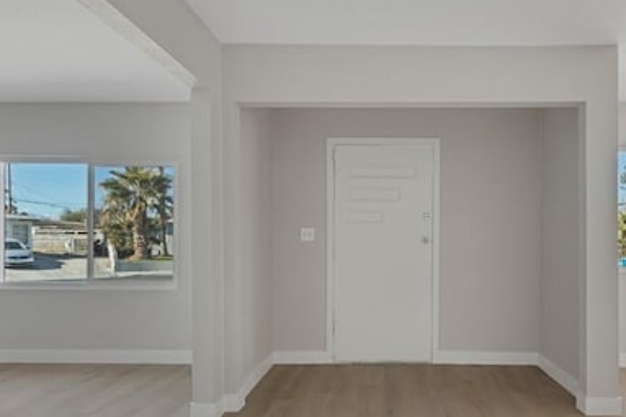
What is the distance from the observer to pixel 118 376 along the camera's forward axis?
5.12 m

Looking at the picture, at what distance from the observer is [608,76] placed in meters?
3.68

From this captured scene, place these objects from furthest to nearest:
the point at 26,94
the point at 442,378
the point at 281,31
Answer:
the point at 26,94 > the point at 442,378 > the point at 281,31

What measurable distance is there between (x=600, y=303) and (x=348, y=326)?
241 centimetres

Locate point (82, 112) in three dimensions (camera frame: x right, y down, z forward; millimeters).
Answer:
(-2259, -944, 5904)

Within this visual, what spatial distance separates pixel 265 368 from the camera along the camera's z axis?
497 cm

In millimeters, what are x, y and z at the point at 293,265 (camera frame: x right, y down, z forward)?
(-172, 569, 5342)

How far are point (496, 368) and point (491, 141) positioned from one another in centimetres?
220

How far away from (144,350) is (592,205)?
441 cm

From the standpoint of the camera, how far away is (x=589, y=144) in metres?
3.67

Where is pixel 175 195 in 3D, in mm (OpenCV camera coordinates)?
(-1337, -115, 5688)

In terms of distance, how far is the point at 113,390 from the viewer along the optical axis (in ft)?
15.4

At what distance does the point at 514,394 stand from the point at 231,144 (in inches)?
115

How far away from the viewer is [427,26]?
3555mm

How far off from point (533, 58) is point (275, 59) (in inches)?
73.8

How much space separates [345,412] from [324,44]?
8.71 ft

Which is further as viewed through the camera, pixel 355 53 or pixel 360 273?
pixel 360 273

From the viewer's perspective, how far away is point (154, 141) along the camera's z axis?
5.77m

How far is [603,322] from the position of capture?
140 inches

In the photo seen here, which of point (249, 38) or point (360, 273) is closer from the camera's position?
point (249, 38)

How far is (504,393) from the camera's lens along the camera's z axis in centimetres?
409

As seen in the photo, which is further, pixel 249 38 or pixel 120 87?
pixel 120 87

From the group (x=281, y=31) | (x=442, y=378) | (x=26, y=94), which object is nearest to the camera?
(x=281, y=31)
